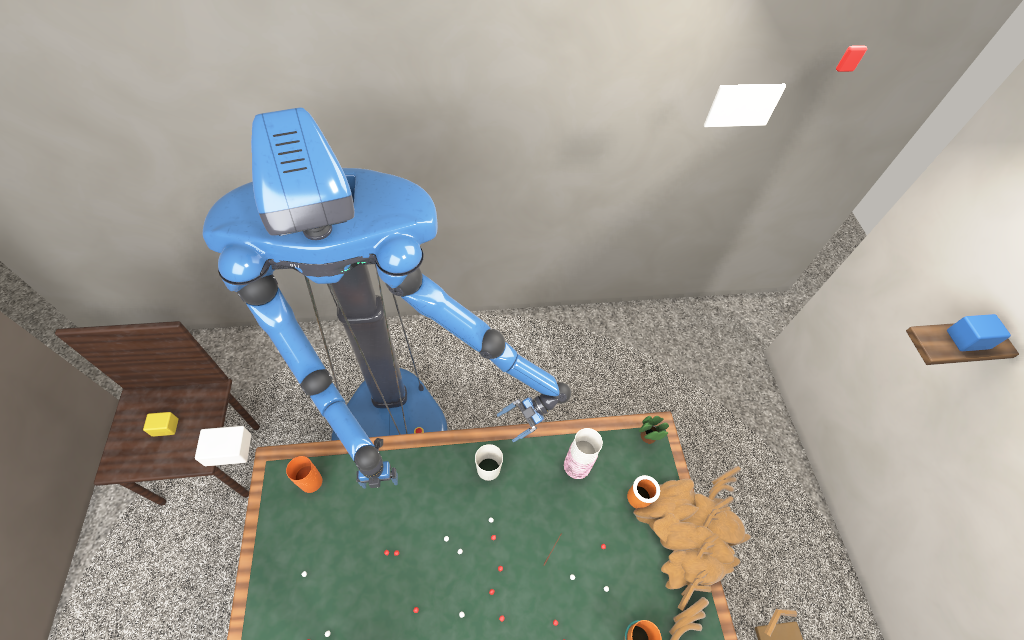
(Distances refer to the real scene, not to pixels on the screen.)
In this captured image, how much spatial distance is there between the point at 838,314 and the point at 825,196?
66.7 centimetres

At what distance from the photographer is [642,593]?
1.883 m

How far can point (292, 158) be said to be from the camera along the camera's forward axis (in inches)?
51.12

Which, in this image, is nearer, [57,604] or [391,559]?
[391,559]

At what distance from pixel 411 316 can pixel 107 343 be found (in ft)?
5.136

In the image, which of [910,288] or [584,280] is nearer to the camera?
[910,288]

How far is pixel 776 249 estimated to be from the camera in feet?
10.544

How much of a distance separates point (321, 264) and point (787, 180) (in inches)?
92.84

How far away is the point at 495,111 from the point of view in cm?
220.3

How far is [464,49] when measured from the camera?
1.970 metres

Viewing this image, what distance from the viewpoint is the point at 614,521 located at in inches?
79.24

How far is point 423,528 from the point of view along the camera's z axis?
6.450ft

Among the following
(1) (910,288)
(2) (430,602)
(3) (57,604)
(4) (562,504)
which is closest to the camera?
(2) (430,602)

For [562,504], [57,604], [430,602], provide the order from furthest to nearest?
[57,604] → [562,504] → [430,602]

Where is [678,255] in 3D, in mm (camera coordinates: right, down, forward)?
(979, -379, 3155)

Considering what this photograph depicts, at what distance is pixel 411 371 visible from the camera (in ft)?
10.328

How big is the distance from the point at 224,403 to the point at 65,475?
84.6 centimetres

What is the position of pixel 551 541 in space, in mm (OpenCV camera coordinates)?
(145, 810, 1963)

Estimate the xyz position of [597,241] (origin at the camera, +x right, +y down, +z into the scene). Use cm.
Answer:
(47.3, -43.4, 296.7)

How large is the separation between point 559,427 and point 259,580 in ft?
3.986

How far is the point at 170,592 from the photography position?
8.095 feet

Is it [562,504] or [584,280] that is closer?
[562,504]

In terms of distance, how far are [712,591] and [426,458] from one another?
1147 mm
